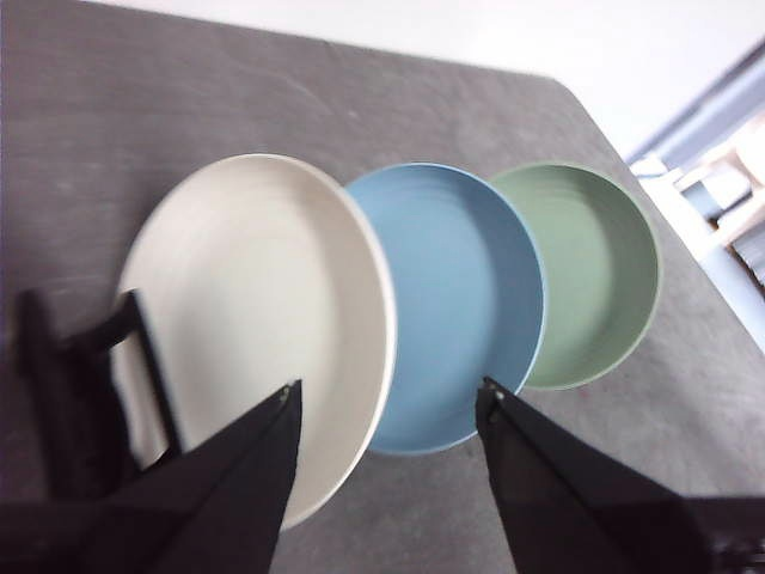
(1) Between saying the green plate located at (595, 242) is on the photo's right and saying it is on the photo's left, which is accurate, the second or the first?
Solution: The first
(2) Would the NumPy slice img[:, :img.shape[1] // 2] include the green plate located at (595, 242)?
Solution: No
